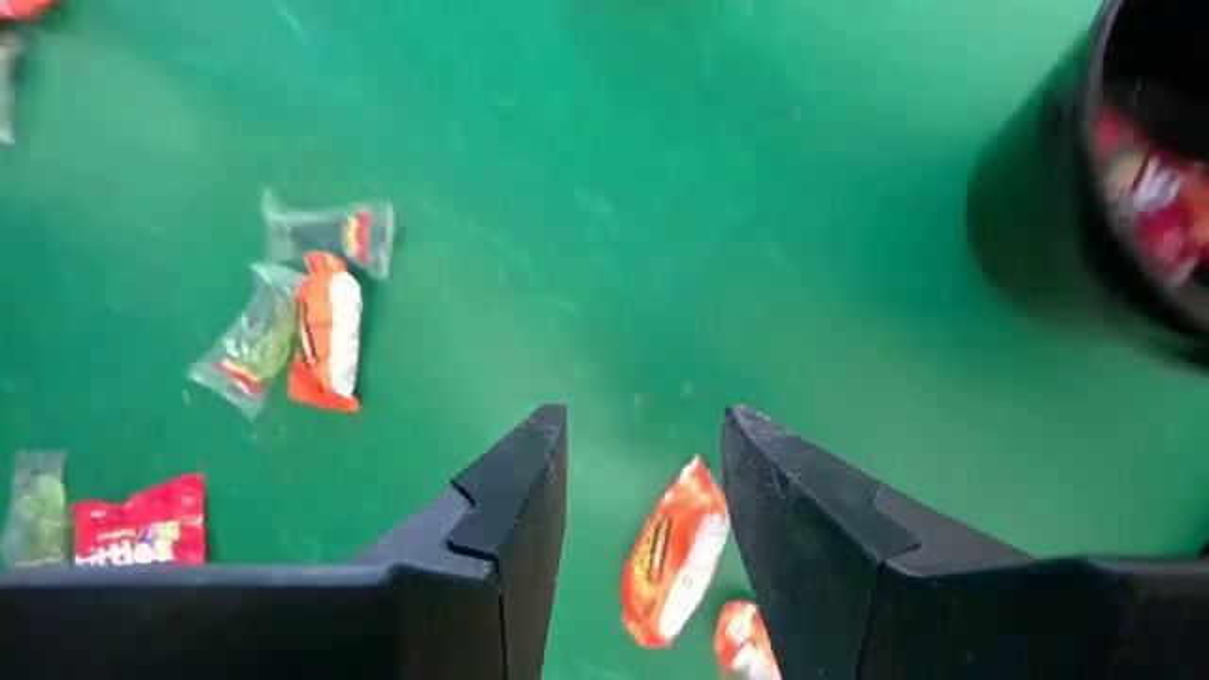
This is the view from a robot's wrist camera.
What's the z-distance of the orange candy @ (662, 548) from the camera? A rough figure will do.
=> Approximately 271 mm.
Give me the width of the orange candy @ (662, 548), please. A rough figure will do.
=> Approximately 37 mm.
I'd like the distance from the camera to the black cup @ (1134, 170). A rough figure will do.
=> Approximately 240 mm.
